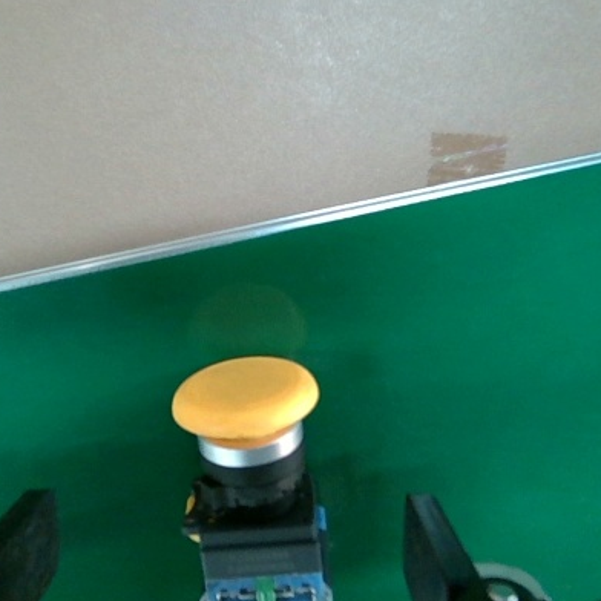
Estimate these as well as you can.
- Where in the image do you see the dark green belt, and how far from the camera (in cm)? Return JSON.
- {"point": [580, 370], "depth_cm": 17.3}
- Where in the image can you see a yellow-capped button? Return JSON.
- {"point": [249, 514]}
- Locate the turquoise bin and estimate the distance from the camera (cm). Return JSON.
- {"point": null, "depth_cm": null}
